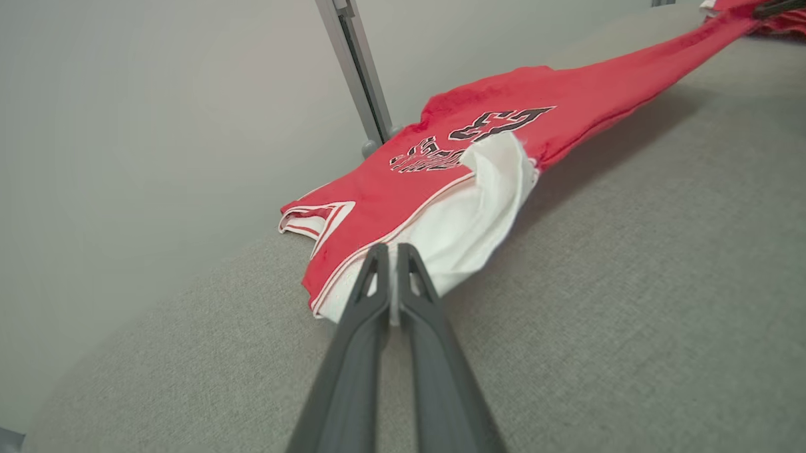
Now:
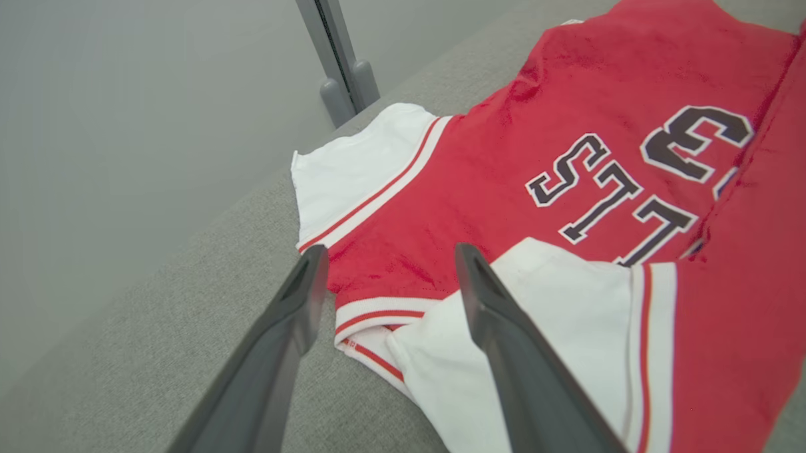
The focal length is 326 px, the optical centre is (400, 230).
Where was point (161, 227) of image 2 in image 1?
[224, 252]
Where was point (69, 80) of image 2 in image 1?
[179, 131]
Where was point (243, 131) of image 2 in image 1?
[299, 178]
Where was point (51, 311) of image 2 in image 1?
[125, 315]
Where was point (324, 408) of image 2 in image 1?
[326, 336]
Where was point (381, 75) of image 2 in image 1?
hidden
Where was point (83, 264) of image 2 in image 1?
[159, 276]
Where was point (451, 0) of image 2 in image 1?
[475, 79]
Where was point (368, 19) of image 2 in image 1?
[404, 94]
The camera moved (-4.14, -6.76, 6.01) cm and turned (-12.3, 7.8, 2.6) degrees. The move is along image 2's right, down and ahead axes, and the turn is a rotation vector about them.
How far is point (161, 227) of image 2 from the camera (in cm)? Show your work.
Same point in image 1: (224, 252)
Lens distortion: small
Corrected for the turn = (224, 252) rotated by (12.3, -7.8, -2.6) degrees = (160, 190)
Shift in y = 190 − 227 = -37 px
Pixels from centre = 190 − 230 = -40 px
Depth = (focal length × move down − pixels from centre × move ahead) ÷ shift = (326 × (-6.76) − (-40) × 6.01) ÷ (-37) = (-2203.76 − (-240.4)) ÷ (-37) = -1963.36 ÷ (-37) = 53.1 cm
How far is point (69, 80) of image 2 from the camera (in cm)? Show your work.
Same point in image 1: (179, 131)
Lens distortion: too large to triangulate
Estimated depth ≈ 36.6 cm
